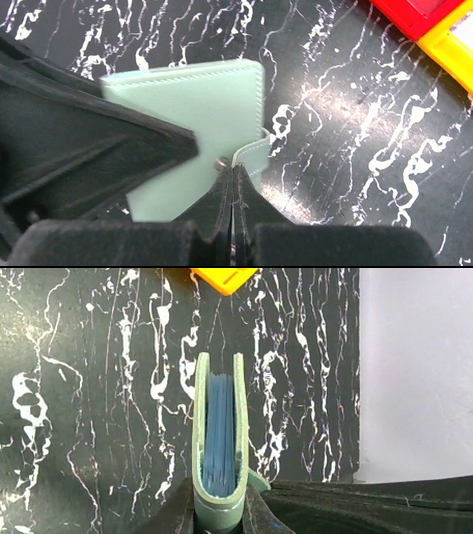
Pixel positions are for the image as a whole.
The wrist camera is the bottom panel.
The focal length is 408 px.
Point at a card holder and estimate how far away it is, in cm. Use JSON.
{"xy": [218, 423], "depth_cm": 12.1}
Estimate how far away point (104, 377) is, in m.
0.368
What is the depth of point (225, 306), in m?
0.470
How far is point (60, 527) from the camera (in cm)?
35.1
